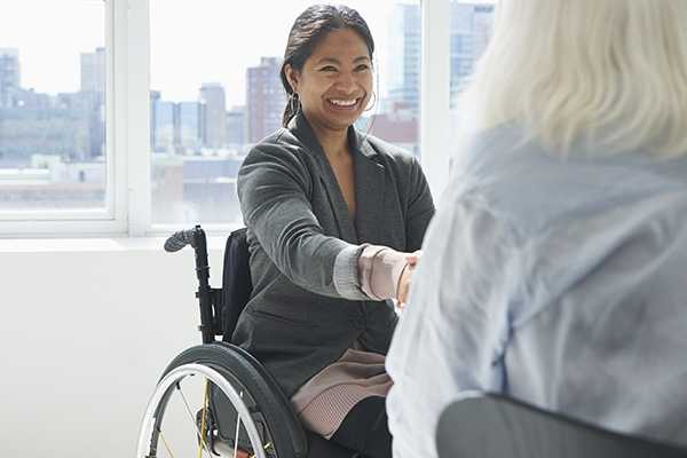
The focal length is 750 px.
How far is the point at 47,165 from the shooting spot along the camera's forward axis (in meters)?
2.49

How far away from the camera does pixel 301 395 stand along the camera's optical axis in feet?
4.46

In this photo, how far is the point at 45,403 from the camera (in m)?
2.33

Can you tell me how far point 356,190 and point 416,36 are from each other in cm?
131

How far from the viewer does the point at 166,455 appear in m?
2.47

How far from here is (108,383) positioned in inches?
92.6

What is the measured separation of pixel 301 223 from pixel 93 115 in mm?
1526

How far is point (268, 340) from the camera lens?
1448mm

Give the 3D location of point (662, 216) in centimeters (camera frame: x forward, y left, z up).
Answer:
(60, -25, 1)

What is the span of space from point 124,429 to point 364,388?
1.31 meters

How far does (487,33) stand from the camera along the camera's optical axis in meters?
2.76

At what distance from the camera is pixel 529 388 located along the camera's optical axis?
652 mm

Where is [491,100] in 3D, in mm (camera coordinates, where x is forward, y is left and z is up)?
(723, -142, 123)

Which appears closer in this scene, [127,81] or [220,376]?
[220,376]

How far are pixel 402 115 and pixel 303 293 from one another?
1403mm

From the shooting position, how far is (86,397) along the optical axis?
2348 millimetres

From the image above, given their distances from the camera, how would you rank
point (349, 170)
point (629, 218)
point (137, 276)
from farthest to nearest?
point (137, 276) → point (349, 170) → point (629, 218)

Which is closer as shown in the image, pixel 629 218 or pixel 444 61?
pixel 629 218

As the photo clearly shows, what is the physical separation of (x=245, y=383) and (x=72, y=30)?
1.64 metres

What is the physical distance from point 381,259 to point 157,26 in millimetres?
1707

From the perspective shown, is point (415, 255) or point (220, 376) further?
point (220, 376)

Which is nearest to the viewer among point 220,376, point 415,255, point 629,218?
point 629,218

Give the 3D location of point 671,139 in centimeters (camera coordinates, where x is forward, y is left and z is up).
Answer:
(64, -28, 8)
